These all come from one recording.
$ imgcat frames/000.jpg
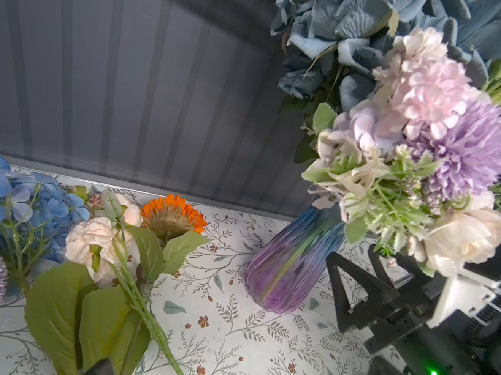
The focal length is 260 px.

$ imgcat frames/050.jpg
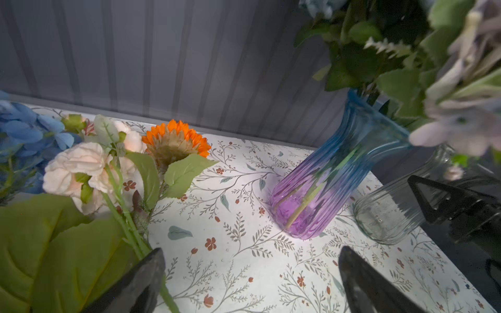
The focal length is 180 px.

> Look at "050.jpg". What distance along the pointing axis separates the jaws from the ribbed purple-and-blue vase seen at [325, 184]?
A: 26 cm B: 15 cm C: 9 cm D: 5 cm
B
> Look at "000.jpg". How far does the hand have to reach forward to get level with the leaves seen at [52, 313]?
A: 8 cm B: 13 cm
B
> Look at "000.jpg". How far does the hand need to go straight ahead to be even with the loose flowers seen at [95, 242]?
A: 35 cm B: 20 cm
B
